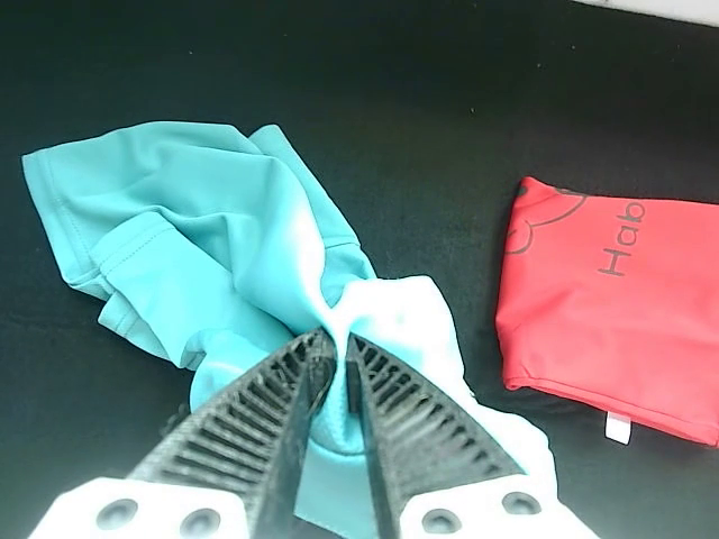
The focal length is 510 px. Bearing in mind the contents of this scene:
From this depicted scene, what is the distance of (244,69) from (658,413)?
344mm

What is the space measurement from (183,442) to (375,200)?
26.6 cm

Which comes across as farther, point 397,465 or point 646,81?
point 646,81

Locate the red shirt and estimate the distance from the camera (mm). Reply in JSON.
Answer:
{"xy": [611, 309], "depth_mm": 300}

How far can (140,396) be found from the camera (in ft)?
1.034

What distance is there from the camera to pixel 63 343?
1.059 ft

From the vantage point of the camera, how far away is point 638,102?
1.183ft

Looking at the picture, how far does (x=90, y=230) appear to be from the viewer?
30.0 centimetres

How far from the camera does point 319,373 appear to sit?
0.127m

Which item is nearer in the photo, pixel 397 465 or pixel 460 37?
pixel 397 465

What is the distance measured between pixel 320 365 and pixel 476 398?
0.711 ft

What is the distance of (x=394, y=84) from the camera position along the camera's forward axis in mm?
363

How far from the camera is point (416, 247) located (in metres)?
0.336

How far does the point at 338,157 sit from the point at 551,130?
14.8cm

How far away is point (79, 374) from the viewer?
0.318 m

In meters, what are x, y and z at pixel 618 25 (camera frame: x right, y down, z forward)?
(0.194, -0.175, 0.375)

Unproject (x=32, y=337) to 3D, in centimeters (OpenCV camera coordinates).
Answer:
(-20.3, 4.7, 32.3)

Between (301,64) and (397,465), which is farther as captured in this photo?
(301,64)
